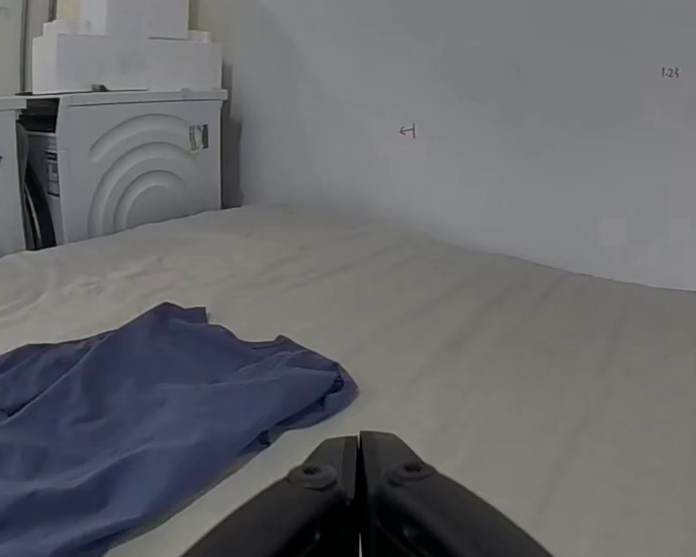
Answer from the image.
The scene depth at the spot at pixel (142, 191) is 51.5 inches.
The scene depth at the spot at pixel (135, 303) is 30.6 inches.
The scene depth at the spot at pixel (200, 389) is 21.2 inches.
